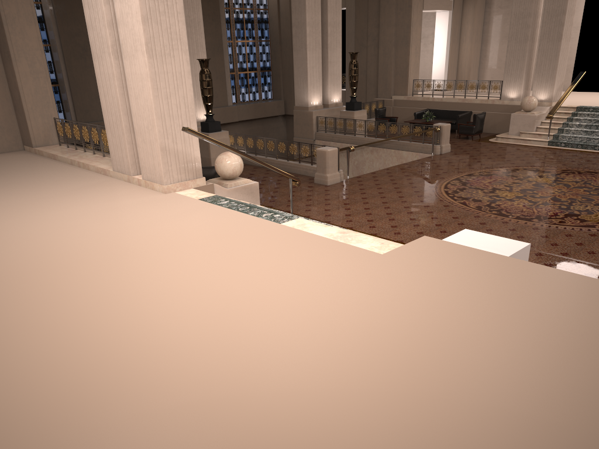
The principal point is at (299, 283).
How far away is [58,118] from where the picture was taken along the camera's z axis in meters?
11.4

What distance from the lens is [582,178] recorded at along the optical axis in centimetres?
1186

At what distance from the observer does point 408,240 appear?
27.7 feet

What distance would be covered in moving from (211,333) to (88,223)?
361 cm

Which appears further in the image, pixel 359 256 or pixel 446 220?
pixel 446 220

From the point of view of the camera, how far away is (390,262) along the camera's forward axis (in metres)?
5.08

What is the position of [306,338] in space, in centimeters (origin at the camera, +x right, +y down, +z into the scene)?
(5, 40, 379)

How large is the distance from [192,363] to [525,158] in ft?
43.5

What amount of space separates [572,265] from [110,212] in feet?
21.2

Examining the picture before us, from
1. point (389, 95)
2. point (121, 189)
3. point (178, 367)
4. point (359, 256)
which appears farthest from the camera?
point (389, 95)

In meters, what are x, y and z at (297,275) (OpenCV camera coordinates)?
(-0.02, -0.08, 4.87)

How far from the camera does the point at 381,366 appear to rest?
11.2 ft

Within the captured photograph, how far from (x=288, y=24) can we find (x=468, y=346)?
2391cm

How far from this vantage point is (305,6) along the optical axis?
1680cm

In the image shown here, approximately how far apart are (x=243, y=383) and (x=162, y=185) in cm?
534

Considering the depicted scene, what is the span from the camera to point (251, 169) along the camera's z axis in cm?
1395

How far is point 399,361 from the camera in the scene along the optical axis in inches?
137

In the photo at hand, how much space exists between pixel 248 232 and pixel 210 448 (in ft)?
11.8

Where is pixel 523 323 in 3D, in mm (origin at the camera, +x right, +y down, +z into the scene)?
(1689, 301, 3880)

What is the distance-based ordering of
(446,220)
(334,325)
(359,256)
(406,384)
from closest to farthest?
(406,384), (334,325), (359,256), (446,220)

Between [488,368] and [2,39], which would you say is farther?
[2,39]

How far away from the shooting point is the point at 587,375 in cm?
326

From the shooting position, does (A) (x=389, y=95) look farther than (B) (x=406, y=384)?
Yes
